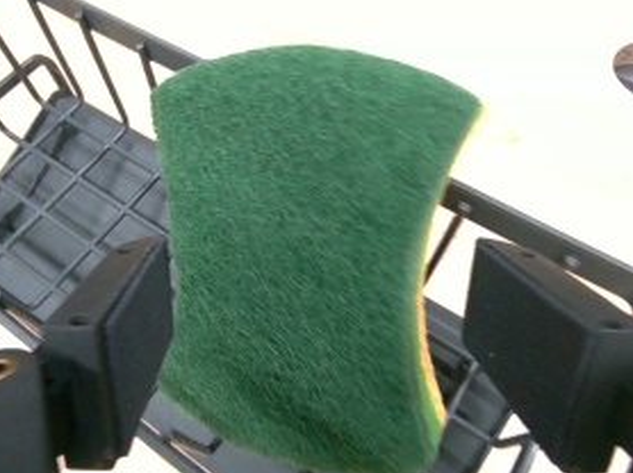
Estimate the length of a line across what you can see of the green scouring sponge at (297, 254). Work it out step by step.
Physical span ≈ 9.8 cm
Edge pixels: (274, 457), (322, 48)
Apparent span = √((322 - 274)² + (457 - 48)²) = 412 px
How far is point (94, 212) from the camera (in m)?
0.208
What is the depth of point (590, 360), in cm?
6.7
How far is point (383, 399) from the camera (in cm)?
11.2
